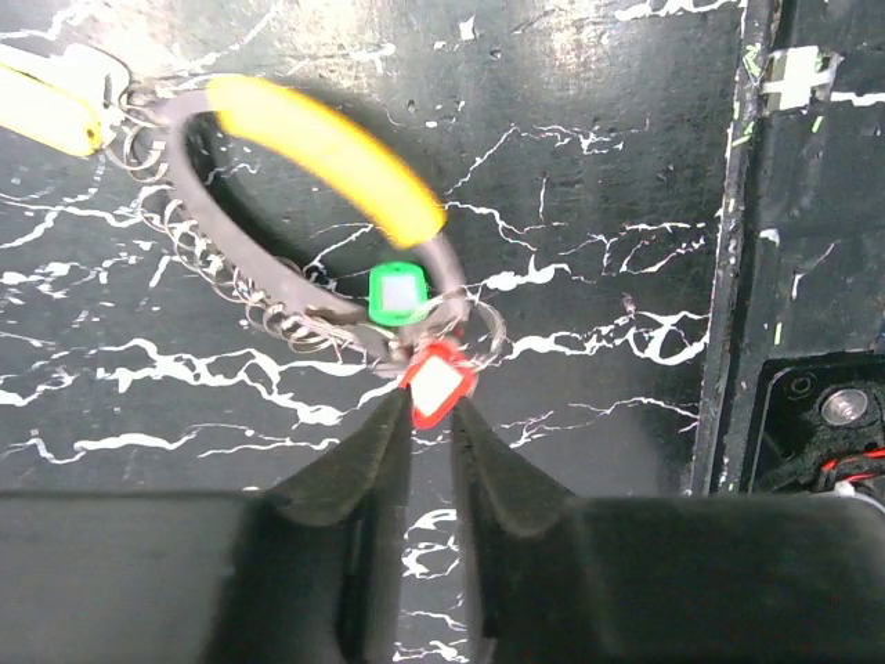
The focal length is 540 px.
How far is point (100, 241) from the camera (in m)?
0.227
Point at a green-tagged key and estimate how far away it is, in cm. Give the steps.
Position in the image: (394, 293)
Opposite edges: (368, 296), (428, 291)
Size in the image = √((428 − 368)² + (296 − 291)²) = 60 px
True size ≈ 2.4 cm
Distance from the camera = focal length × true size ÷ size in the image = 540 × 2.4 ÷ 60 = 21.6 cm
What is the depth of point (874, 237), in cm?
22.4
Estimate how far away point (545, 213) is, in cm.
21.9
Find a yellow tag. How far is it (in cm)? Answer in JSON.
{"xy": [49, 104], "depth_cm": 19.9}
